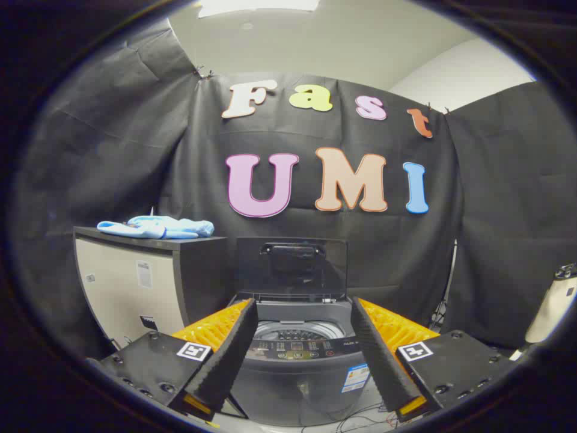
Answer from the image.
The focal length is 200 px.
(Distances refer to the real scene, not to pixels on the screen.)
> distance the spot at pixel (232, 195) and the spot at pixel (347, 207)
0.494 m
> From this vantage point, how far off is the spot at pixel (312, 122)?
0.850 m
> I'd like the distance from the camera to the spot at pixel (347, 207).
0.814 m
> Checking: how far is the spot at pixel (192, 162) from my camera right now?
0.820 m
> What is the distance between the camera and the spot at pixel (407, 270)?
0.798 m
> For this image, determine the depth of the spot at pixel (202, 218).
0.793 m
> Could you estimate how far the spot at pixel (232, 195) is from the camera?
0.808 m
> distance camera the spot at pixel (344, 202)
0.817 m
